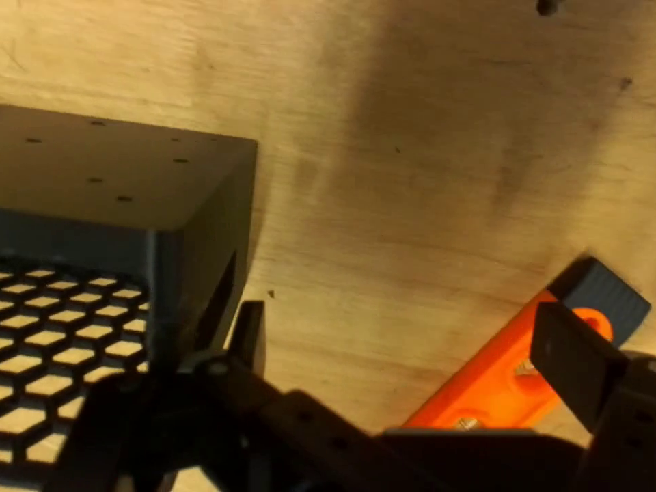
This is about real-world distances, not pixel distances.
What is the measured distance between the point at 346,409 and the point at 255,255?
104 mm

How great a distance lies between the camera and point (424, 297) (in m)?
0.258

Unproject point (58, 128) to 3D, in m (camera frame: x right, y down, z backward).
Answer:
(-0.108, -0.047, -0.197)

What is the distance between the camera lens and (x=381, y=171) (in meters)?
0.236

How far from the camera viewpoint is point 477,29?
0.215 metres

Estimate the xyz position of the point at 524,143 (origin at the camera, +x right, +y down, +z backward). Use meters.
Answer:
(0.089, -0.046, -0.232)

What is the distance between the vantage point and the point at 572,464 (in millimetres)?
89

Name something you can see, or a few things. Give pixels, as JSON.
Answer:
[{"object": "box", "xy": [57, 171]}]

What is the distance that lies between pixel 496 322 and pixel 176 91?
193 mm

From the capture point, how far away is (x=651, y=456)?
0.083 metres

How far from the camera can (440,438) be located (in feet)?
0.313

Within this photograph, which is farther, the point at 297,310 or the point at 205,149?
the point at 297,310

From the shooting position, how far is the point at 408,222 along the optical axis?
0.801 ft

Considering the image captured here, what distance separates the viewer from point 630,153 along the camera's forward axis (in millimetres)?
233

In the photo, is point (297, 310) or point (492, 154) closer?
point (492, 154)

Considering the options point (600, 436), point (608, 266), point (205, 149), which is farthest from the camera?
point (608, 266)

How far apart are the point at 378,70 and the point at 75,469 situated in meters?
0.191

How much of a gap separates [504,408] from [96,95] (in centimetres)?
25.2
